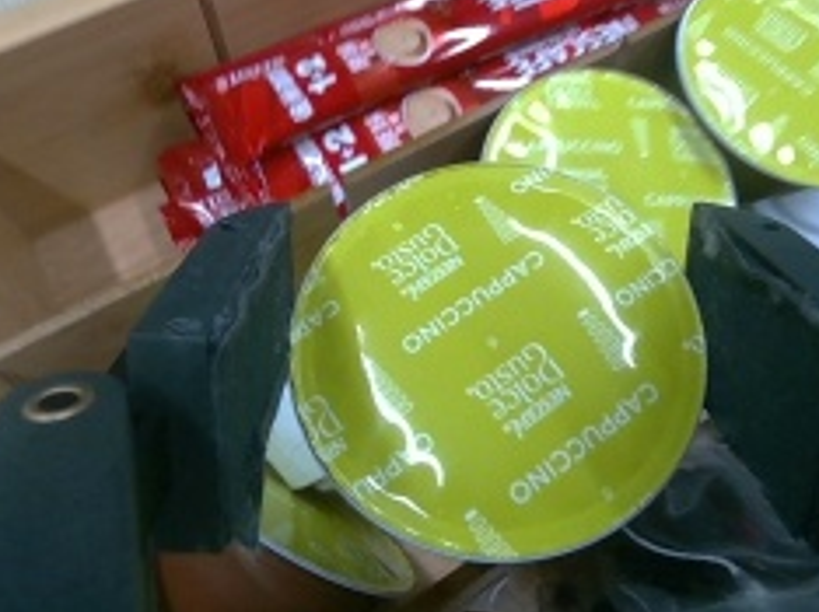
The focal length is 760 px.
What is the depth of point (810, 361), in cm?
6.9
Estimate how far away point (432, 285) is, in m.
0.087
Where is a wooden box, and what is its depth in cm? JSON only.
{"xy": [8, 127], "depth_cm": 18.0}
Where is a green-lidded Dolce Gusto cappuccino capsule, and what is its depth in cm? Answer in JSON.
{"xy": [596, 127], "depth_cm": 15.3}
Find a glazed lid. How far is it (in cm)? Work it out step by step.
Position in the image: (498, 365)
Endpoints: (292, 363), (701, 363)
Apparent size = 701 - 292 = 409 px
Actual size ≈ 4.5 cm
Depth = focal length × actual size / apparent size = 760 × 4.5 / 409 = 8.4 cm
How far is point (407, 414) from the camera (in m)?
0.082
